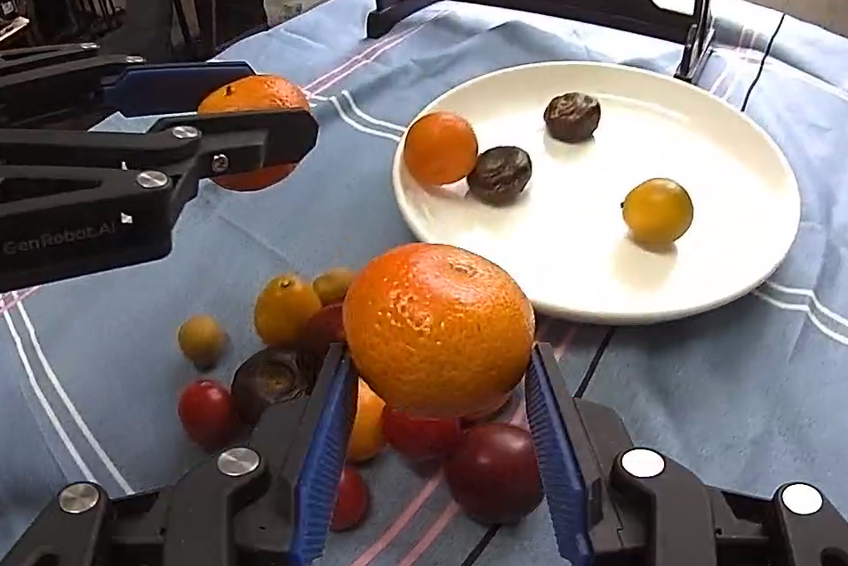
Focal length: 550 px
Q1. If the small yellow fruit at pixel x=659, y=211 slides left in the image, does the sideways gap between it and the orange at pixel x=436, y=323 get smaller?
A1. yes

Q2. Scanning upward from the bottom edge of the image, which of the small yellow fruit at pixel x=659, y=211 or the small dark fruit at pixel x=574, y=114 do you hit first?
A2. the small yellow fruit

Q3. If this photo were rotated a quarter turn anticlockwise, which part would the small yellow fruit at pixel x=659, y=211 end up in, top or bottom?
A3. top

Q4. If someone wrongly assumed the small dark fruit at pixel x=574, y=114 and the orange at pixel x=436, y=323 were equally far from the camera, would they underestimate or overestimate how big the orange at pixel x=436, y=323 is compared with the small dark fruit at pixel x=574, y=114?
A4. overestimate

Q5. Suppose the camera faces due south. Is the orange at pixel x=436, y=323 on the east or west side of the small dark fruit at pixel x=574, y=114?
A5. east

